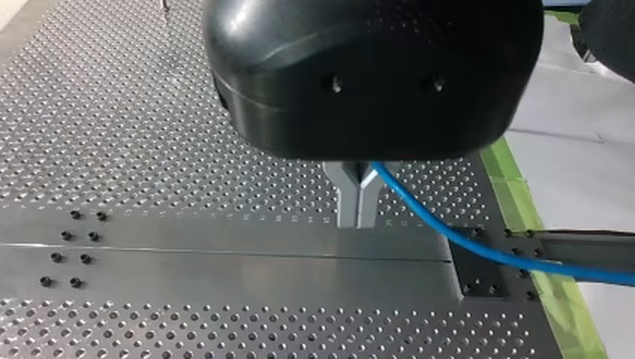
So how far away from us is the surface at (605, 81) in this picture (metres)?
0.889 metres.
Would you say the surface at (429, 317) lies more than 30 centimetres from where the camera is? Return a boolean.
True
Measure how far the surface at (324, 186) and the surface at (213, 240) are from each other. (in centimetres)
16.3 centimetres.
